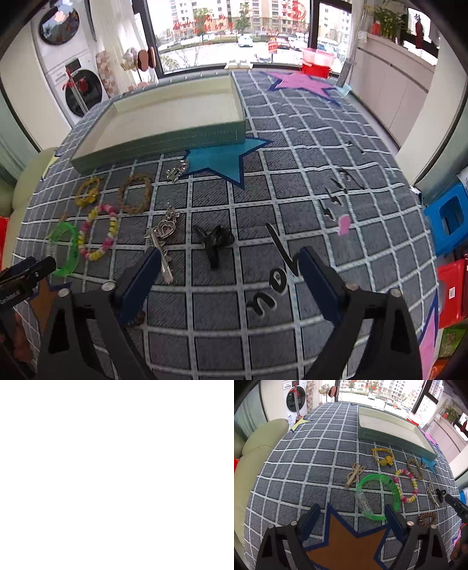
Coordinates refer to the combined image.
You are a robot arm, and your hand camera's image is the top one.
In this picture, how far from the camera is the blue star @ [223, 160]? Roughly 21.4 centimeters.
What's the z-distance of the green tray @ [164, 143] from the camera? Roughly 21.5 centimeters from the viewpoint.
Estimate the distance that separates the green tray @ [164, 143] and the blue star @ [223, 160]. Around 8.1 centimeters, point to point.
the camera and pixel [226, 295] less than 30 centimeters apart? yes
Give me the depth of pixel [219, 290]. I'd estimate 13.6 centimeters.
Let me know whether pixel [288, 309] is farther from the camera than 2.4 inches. yes
